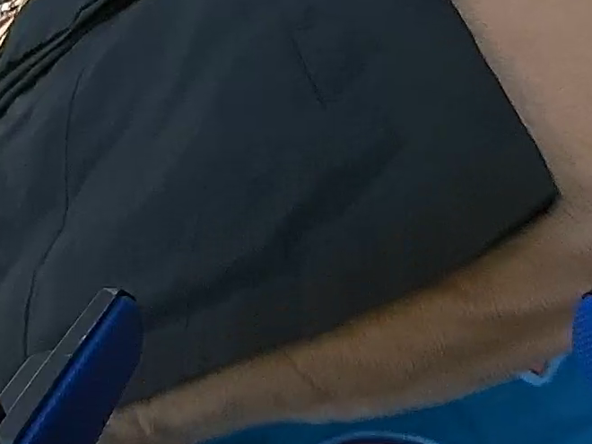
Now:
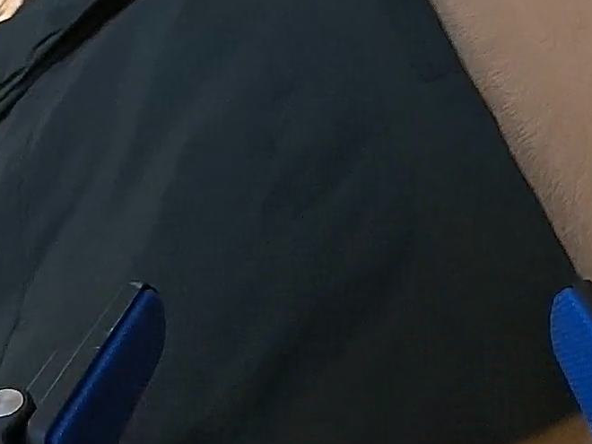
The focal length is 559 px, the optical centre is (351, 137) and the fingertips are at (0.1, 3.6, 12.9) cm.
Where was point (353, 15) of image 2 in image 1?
out of view
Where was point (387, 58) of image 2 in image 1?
[398, 8]
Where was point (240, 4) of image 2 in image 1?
out of view
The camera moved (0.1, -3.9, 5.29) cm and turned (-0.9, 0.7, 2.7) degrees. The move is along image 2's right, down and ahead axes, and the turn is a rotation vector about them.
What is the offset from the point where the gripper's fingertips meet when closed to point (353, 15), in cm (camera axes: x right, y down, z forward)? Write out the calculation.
In image 1: out of view, so can't triangulate
Estimated depth ≈ 22.5 cm
Right of the camera = (x - centre x) * depth / focal length = (353 - 351) * 22.5 / 559 = 0.1 cm
Down from the camera = (y - centre y) * depth / focal length = (15 - 137) * 22.5 / 559 = -4.9 cm
From the fingertips = (right, down, depth) - fingertips = (0.1, -4.9, 22.5) - (0.1, 3.6, 12.9) = (0.0, -8.5, 9.6) cm
Is that point where the fingertips would close? no
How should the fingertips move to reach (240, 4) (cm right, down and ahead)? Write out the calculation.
In image 1: out of view, so can't triangulate
Estimated depth ≈ 28.3 cm
Right of the camera ≈ -5.8 cm
Down from the camera ≈ -7.0 cm
From the fingertips = (right, down, depth) - fingertips = (-5.8, -7.0, 28.3) - (0.1, 3.6, 12.9) = (-5.9, -10.6, 15.4) cm
Is that point where the fingertips would close? no
